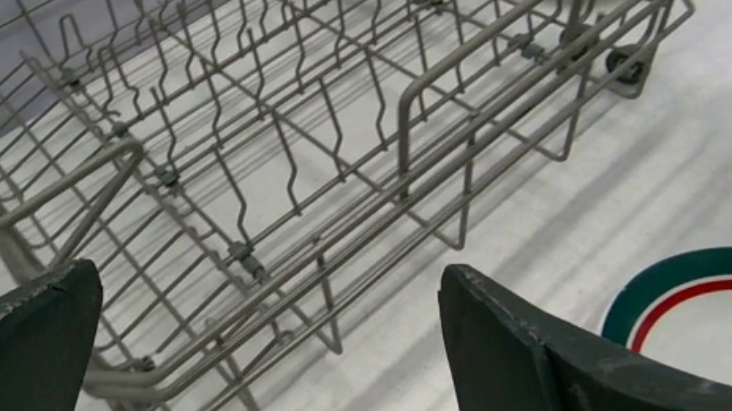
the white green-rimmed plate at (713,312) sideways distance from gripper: Right 27.0 cm.
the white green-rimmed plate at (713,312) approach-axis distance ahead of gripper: 11.2 cm.
